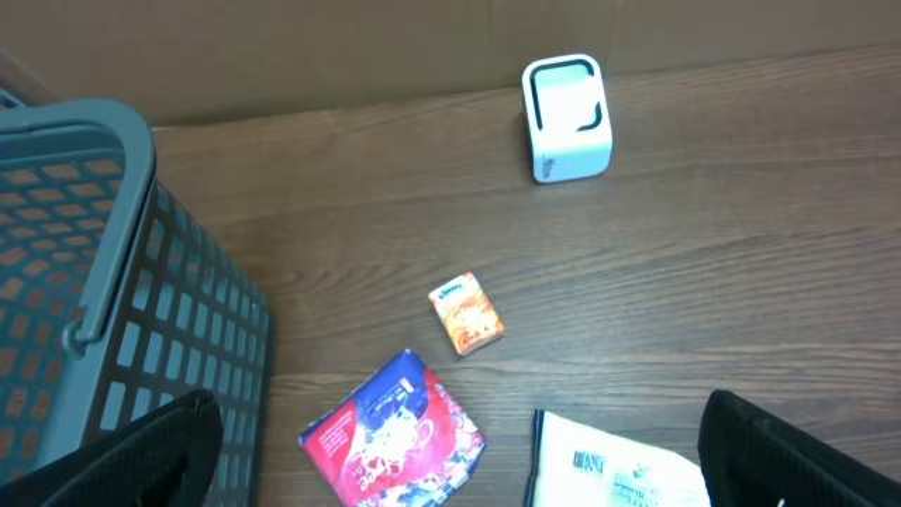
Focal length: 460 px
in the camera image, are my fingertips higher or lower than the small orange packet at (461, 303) lower
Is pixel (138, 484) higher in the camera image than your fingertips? no
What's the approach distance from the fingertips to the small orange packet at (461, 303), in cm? 34 cm
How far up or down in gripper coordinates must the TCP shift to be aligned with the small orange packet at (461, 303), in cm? down 18 cm
